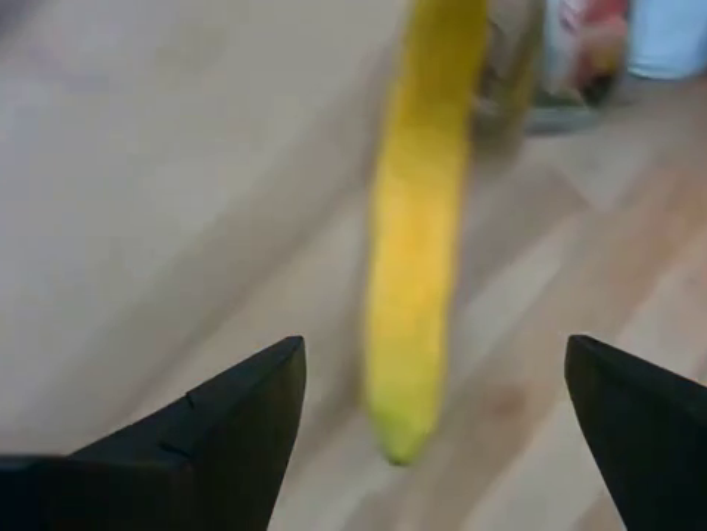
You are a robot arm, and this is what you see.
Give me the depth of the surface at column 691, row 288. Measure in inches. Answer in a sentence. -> The estimated depth of the surface at column 691, row 288 from the camera is 8.9 in.
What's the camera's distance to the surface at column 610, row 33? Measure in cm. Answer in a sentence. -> Measured from the camera, the surface at column 610, row 33 is 14.4 cm away.
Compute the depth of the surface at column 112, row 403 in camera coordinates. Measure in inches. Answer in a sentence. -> The estimated depth of the surface at column 112, row 403 from the camera is 8.1 in.
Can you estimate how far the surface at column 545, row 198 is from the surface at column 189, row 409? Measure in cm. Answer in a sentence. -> The vector from the surface at column 189, row 409 to the surface at column 545, row 198 has a length of 19.8 cm.
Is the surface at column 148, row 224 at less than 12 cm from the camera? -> No
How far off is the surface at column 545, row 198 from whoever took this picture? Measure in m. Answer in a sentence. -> Relative to the camera, the surface at column 545, row 198 sits at a depth of 0.223 m.
